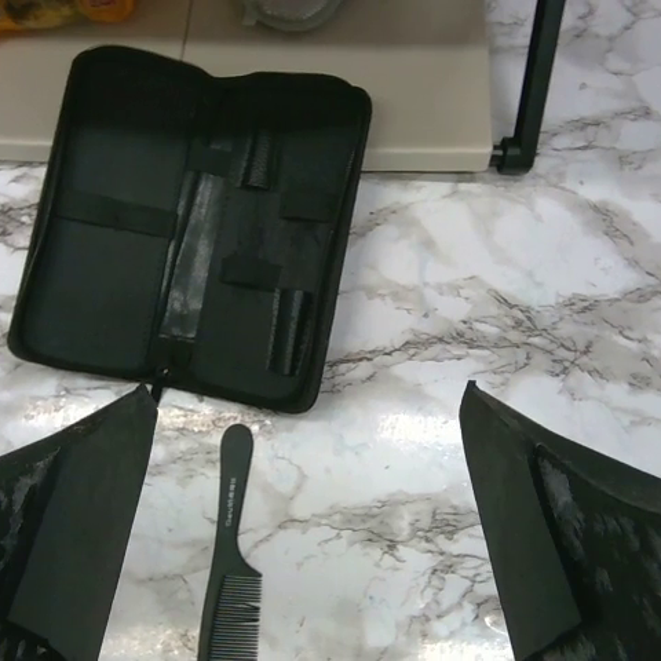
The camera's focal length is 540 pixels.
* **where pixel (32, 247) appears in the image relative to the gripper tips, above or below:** above
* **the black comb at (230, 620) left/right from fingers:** left by 5.4 cm
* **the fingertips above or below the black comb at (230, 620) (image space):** above
